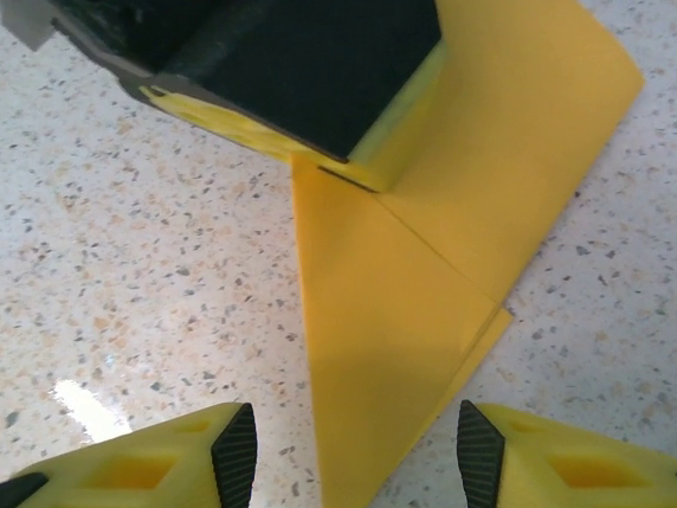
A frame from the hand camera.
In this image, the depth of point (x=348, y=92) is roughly 8.8 centimetres.
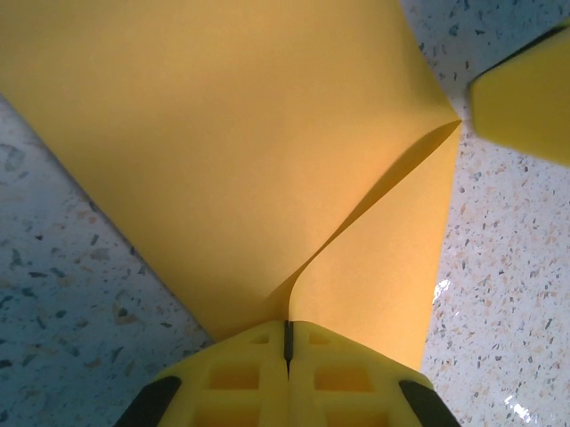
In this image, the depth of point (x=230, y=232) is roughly 8.5 centimetres.
